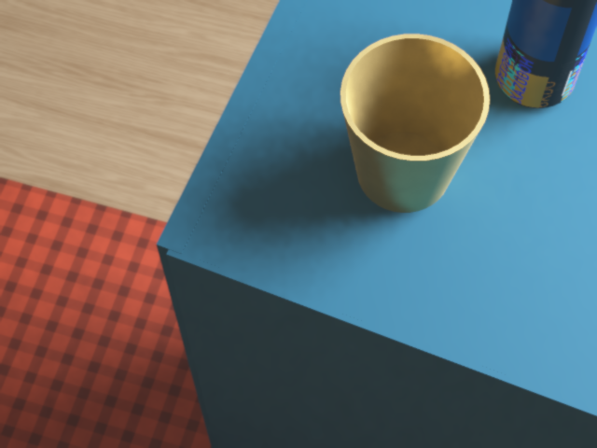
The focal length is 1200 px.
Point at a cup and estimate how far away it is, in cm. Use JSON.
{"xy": [411, 118], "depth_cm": 75.8}
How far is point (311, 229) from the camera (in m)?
0.744
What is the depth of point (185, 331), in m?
0.872
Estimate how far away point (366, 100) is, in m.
0.726
